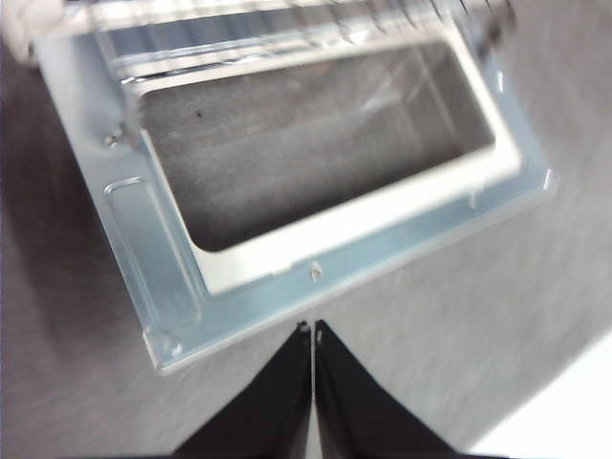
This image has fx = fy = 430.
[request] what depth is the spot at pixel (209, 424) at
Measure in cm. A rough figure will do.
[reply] about 7 cm
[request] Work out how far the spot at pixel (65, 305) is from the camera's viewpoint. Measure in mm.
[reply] about 211 mm
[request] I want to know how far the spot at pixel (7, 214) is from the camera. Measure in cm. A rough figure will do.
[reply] about 21 cm
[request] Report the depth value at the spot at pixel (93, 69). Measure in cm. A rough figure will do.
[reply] about 21 cm
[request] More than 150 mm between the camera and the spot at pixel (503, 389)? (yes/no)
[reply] yes
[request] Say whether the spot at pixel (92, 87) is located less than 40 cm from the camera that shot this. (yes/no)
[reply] yes
